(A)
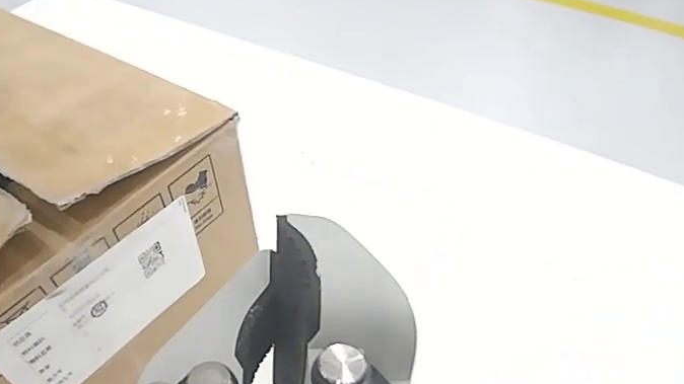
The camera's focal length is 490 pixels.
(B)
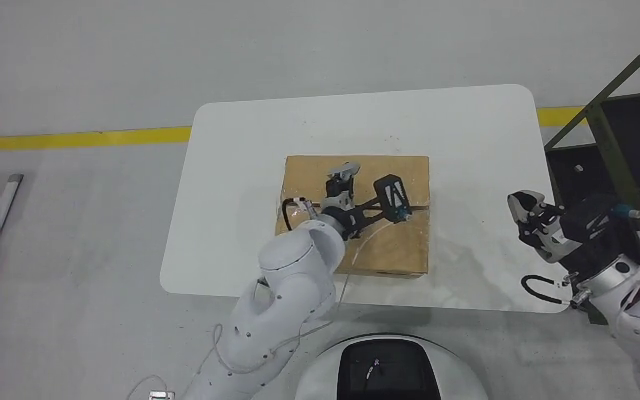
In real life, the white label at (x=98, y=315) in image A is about 12.5 centimeters long.
